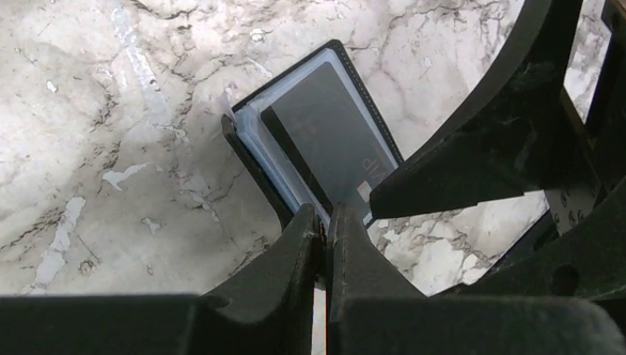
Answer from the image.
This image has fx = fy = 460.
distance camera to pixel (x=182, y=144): 0.222 m.
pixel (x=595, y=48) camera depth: 0.455 m.
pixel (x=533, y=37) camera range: 0.148 m.
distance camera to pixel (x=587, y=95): 0.439 m.
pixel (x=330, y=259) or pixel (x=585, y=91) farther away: Pixel (x=585, y=91).
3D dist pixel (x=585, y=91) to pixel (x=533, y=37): 0.356 m.
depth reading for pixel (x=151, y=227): 0.214 m.
